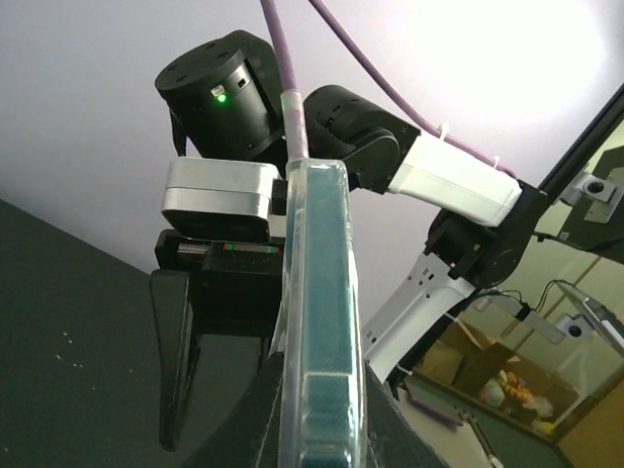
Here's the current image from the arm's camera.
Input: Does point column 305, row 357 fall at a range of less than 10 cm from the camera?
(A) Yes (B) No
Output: (A)
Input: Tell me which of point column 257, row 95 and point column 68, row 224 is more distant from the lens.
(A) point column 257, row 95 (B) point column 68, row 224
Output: (B)
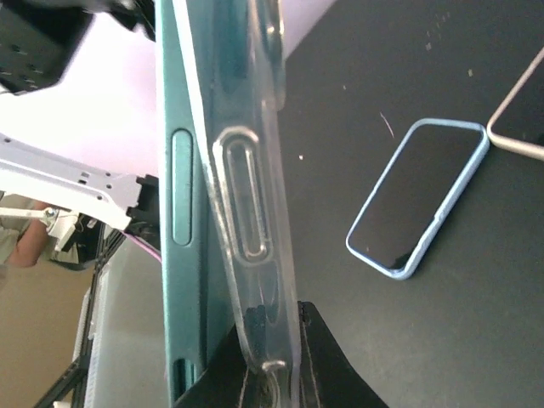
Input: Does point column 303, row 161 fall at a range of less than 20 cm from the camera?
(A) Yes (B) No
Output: (B)
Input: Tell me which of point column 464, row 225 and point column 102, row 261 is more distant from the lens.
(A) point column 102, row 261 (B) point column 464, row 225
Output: (A)
